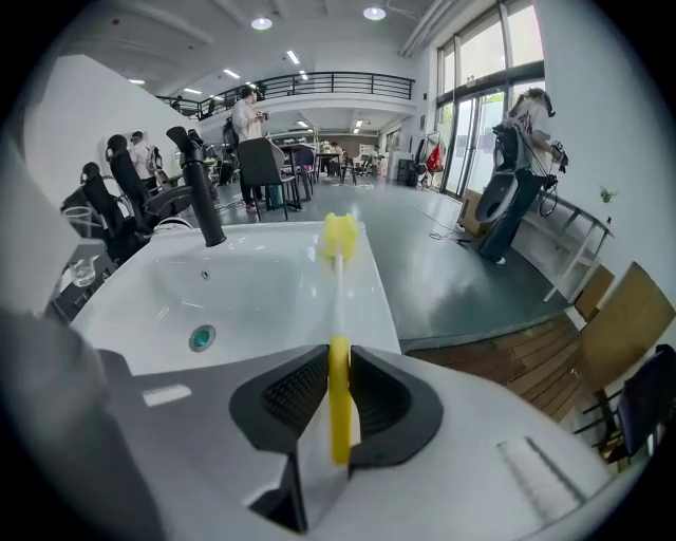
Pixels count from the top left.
Is the spot at pixel (x=448, y=336) nearer to the camera than the spot at pixel (x=479, y=266), or the other way round?
=> The spot at pixel (x=448, y=336)
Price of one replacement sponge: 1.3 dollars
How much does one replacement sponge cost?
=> One replacement sponge costs 1.3 dollars.
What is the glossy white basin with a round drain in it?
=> It is a sink.
Which of the brush at (x=339, y=397) and the spot at pixel (x=406, y=351) is the camera farther from?
=> The spot at pixel (x=406, y=351)
Estimate the distance between the camera and the spot at pixel (x=391, y=201).
=> 243.9 centimeters
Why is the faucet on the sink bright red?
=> The faucet isn't red; it is black.
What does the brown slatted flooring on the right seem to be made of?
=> Wood planks
Find the depth of the spot at pixel (x=219, y=299).
=> 25.0 centimeters
